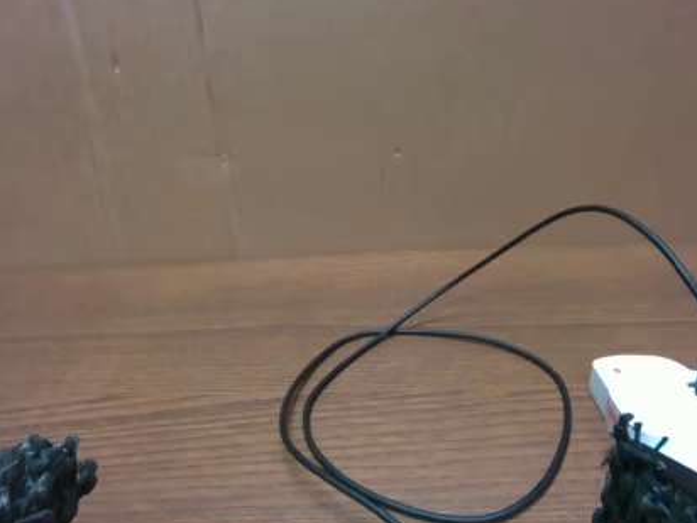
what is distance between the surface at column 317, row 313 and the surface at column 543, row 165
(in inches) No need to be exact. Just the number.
12
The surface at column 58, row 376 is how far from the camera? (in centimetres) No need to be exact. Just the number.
46
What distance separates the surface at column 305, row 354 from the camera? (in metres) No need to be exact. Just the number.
0.46
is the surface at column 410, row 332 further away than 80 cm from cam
no
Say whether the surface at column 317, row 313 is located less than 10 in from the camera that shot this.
no
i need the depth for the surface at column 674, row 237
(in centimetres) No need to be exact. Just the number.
62
